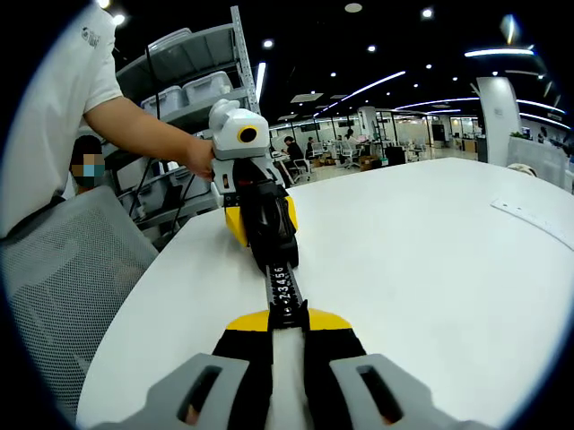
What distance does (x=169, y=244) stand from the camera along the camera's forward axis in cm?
33.9

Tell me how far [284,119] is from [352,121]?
216.1cm

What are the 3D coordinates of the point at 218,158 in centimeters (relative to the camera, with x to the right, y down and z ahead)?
(-10.2, -9.2, 24.8)

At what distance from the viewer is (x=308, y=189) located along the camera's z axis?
49.6cm

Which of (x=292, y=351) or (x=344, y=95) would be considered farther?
(x=344, y=95)

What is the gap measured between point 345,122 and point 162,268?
20.589ft

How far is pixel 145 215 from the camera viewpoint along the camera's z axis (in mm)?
1082

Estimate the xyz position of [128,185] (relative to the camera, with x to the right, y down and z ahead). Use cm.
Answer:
(-186.4, -41.6, 157.6)

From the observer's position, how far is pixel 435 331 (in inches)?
3.05

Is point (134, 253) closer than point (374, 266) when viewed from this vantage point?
No

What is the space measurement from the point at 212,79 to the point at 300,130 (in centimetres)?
487.4

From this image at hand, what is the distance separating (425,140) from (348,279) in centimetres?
672.8

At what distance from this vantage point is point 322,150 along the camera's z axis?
534.6cm

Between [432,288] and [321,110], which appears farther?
[321,110]

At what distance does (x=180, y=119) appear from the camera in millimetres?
823

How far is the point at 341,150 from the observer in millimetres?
4928

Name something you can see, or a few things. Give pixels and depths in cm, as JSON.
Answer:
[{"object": "blade", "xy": [285, 289], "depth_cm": 14.1}, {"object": "tape measure", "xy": [271, 223], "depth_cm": 17.6}]

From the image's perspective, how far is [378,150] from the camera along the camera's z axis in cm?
419.1
